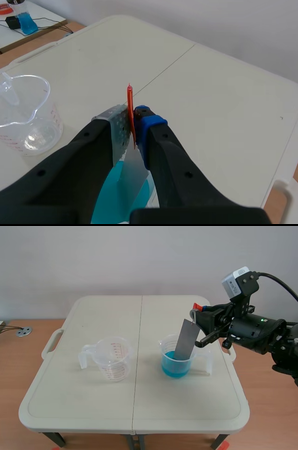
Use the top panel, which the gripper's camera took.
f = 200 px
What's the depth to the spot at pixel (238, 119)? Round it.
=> approx. 33 centimeters
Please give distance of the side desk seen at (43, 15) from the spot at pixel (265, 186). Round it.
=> approx. 118 centimeters
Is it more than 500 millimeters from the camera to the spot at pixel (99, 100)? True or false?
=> false
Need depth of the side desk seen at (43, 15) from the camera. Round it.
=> approx. 99 centimeters
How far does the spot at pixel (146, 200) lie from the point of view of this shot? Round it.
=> approx. 23 centimeters
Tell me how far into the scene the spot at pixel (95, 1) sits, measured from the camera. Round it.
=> approx. 80 centimeters
